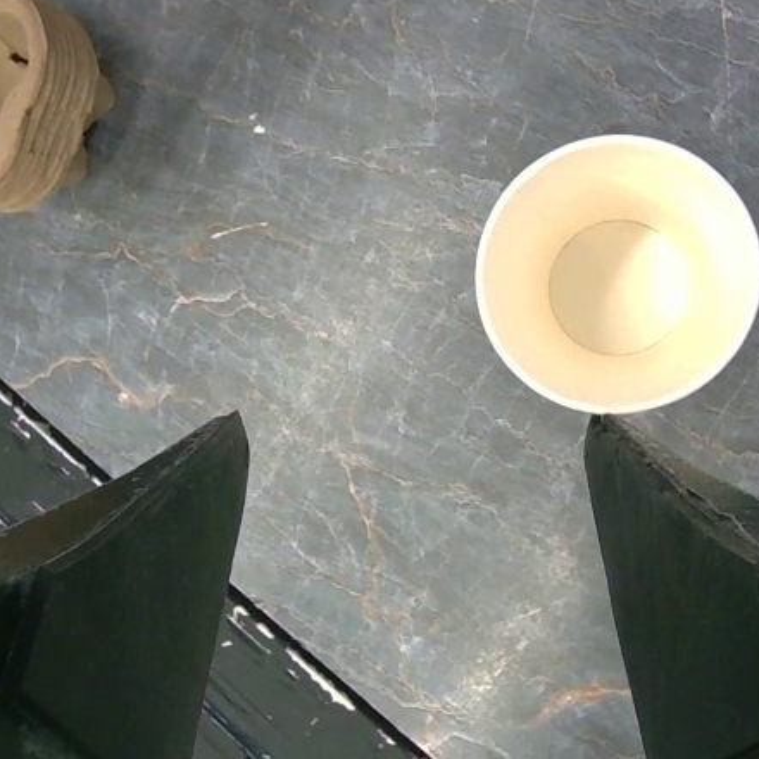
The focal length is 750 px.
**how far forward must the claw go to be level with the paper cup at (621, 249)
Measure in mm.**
Still 165 mm.

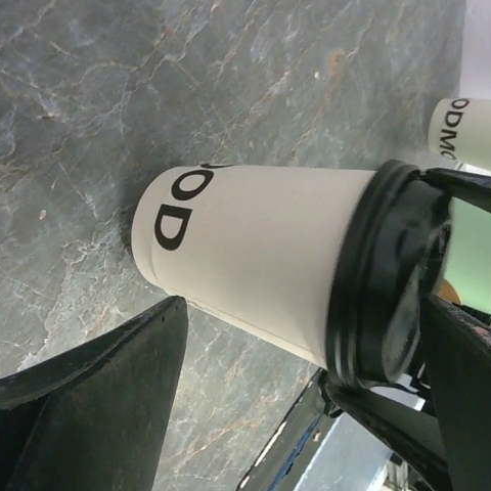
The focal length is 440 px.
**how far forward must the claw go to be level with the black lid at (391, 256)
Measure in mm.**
Still 6 mm.

